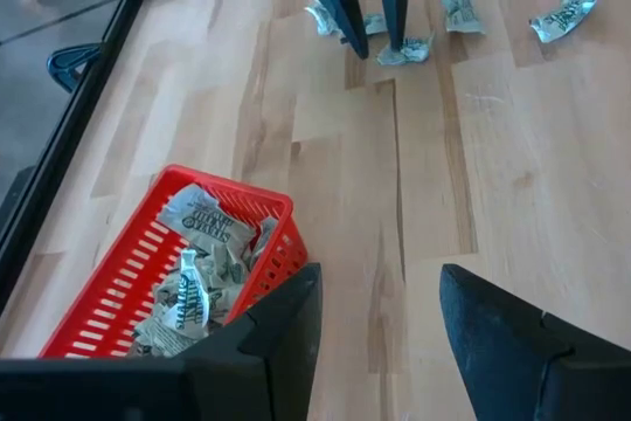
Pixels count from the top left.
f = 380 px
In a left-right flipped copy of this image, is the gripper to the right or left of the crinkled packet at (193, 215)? Left.
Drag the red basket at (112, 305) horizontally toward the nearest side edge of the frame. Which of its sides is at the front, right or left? Left.
